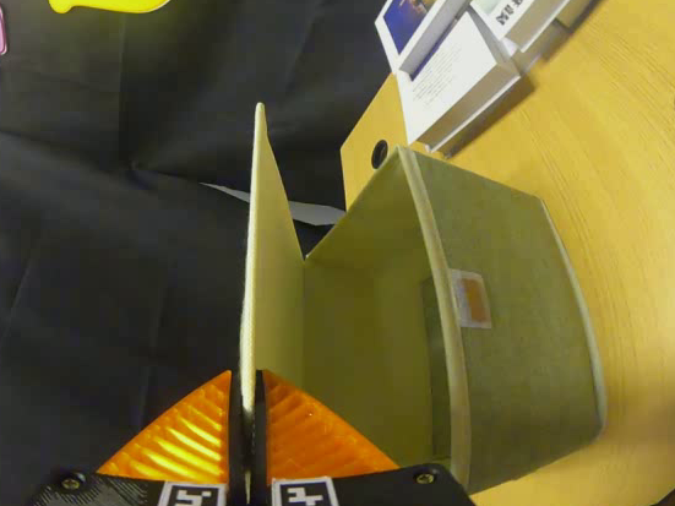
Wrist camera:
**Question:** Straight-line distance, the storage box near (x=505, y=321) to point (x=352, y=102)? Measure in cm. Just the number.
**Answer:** 70.9

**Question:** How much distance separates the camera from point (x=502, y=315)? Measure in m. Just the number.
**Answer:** 0.235

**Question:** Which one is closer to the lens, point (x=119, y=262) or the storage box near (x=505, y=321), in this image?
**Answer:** storage box near (x=505, y=321)

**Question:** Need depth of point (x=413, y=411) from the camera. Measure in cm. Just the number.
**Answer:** 37.6

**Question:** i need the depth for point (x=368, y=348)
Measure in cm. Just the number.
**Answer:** 39.8

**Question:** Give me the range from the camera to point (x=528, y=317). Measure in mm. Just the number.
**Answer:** 246

